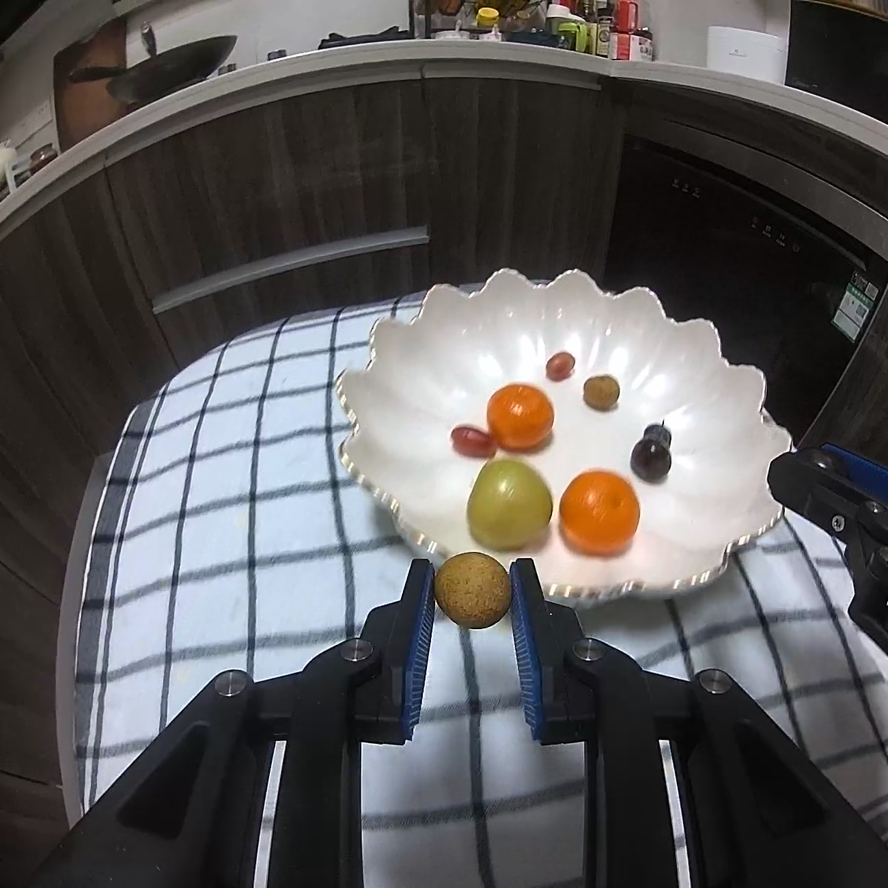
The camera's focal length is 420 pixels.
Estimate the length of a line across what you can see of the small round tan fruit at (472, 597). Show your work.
Physical size ~ 2.2 cm
Endpoints: (471, 552), (474, 628)
Apparent size = sqrt((474 - 471)**2 + (628 - 552)**2) = 76 px
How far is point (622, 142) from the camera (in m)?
0.62
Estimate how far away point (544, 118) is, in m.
0.59
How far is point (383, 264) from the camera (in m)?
0.76
